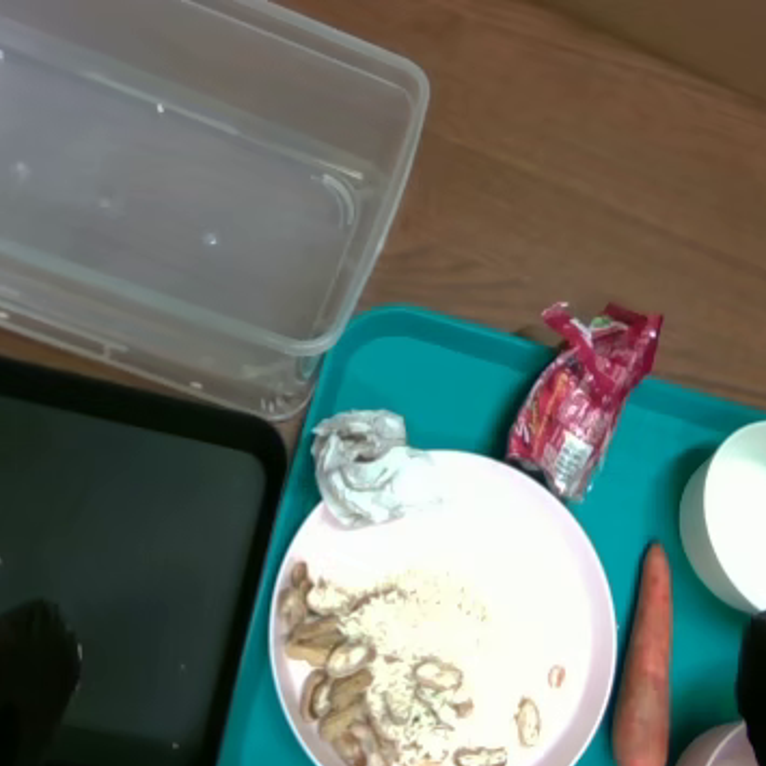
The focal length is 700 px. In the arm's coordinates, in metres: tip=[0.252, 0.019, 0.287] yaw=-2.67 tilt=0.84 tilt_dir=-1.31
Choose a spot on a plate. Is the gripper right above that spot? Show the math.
Plate: pixel (499, 538)
Spot straight below the gripper: (277, 649)
Error right in the picture ~ 0.119 m
Error up in the picture ~ 0.060 m
Picture right, in the arm's axes = (cos(yaw), sin(yaw)) = (cos(-2.67), sin(-2.67)) = (-0.891, -0.454)
Picture up, in the arm's axes = (-sin(yaw), cos(yaw)) = (0.454, -0.891)
Move = error right * picture right + error up * picture up = 0.119 * (-0.891, -0.454) + 0.060 * (0.454, -0.891) = (-0.079, -0.107) m
Goal = tip + move = (0.252, 0.019) + (-0.079, -0.107) = (0.173, -0.088) m
Length of the move = sqrt((-0.079)**2 + (-0.107)**2) = 0.133 m
Lined up (within 0.02 m)? 0.133 >= 0.02, so no
